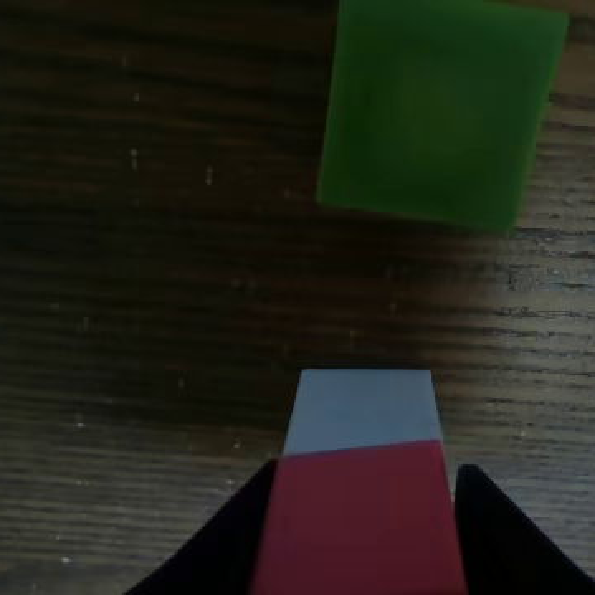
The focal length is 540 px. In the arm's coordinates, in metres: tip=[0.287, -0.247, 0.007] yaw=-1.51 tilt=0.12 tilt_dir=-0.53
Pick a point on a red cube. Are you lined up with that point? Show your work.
Red cube: at (356, 529)
Going straight down, the gripper lands at: (366, 438)
Offset right in the image ≈ -0.001 m
Offset up in the image ≈ 0.017 m, after correcting for the viewing angle (in raw pixels, the point is below the landing spot)
Image right, in the arm's axes = (cos(yaw), sin(yaw)) = (cos(-1.51), sin(-1.51)) = (0.061, -0.998)
Image up, in the arm's axes = (-sin(yaw), cos(yaw)) = (0.998, 0.061)
Move = offset right × image right + offset up × image up = -0.001 × (0.061, -0.998) + 0.017 × (0.998, 0.061) = (0.017, 0.002) m
Goal = tip + move = (0.287, -0.247) + (0.017, 0.002) = (0.304, -0.245) m
Length of the move = √(0.017² + 0.002²) = 0.017 m
Lined up (within 0.02 m)? 0.017 < 0.02, so yes
